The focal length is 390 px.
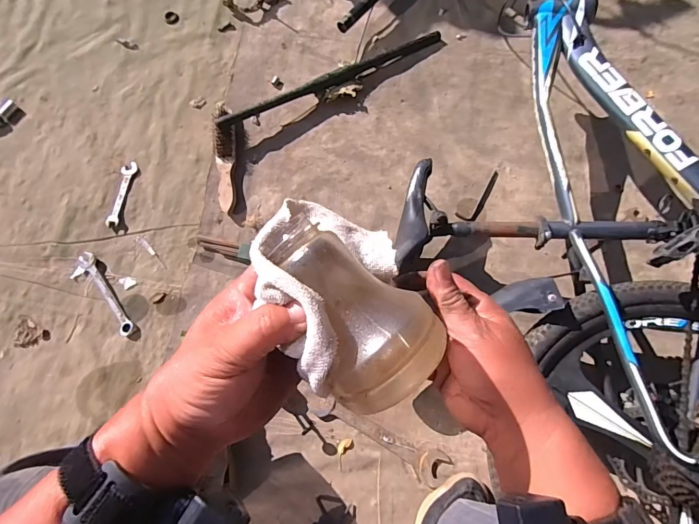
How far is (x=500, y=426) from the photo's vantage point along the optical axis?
0.267 meters

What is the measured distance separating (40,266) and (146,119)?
15.35 inches

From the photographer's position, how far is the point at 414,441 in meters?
0.705

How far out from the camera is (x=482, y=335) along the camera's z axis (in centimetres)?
26.7

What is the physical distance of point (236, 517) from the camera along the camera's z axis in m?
0.229

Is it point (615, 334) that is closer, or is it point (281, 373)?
point (281, 373)

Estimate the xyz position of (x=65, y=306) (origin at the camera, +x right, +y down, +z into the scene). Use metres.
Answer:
(-0.591, 0.093, 0.816)

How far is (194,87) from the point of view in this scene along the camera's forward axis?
91.3 cm

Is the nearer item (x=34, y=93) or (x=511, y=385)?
(x=511, y=385)

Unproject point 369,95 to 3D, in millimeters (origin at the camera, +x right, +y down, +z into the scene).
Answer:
(45, -385, 902)

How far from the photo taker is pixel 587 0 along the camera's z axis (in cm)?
73.7

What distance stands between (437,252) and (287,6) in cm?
71.2

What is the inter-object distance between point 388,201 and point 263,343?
2.211ft

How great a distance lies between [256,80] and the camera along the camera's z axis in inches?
36.26

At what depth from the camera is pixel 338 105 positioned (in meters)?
0.894

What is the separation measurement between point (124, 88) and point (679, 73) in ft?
4.263

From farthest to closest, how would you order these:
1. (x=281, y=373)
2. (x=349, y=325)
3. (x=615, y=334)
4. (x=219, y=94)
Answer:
(x=219, y=94)
(x=615, y=334)
(x=281, y=373)
(x=349, y=325)

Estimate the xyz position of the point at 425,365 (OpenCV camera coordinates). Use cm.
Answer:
(4.2, 5.7, 21.7)

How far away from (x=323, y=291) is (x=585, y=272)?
1.888 feet

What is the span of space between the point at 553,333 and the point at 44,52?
1.263 m

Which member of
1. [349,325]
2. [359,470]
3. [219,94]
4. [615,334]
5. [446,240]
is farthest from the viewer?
[219,94]

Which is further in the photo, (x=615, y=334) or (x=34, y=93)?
(x=34, y=93)

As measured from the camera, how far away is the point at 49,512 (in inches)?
8.23
